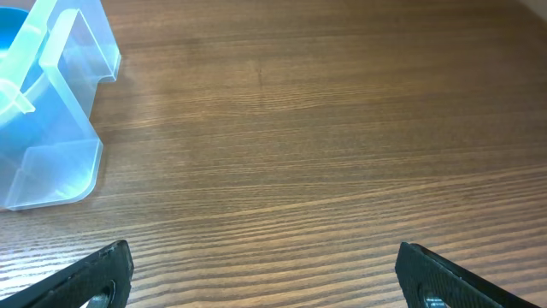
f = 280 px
the container at (x=60, y=52) lateral side vs the fingertips: Left
vertical aim offset for the container at (x=60, y=52), gripper frame: Up 5.2 cm
fingers to the container at (x=60, y=52) forward along the approach axis: 17.3 cm
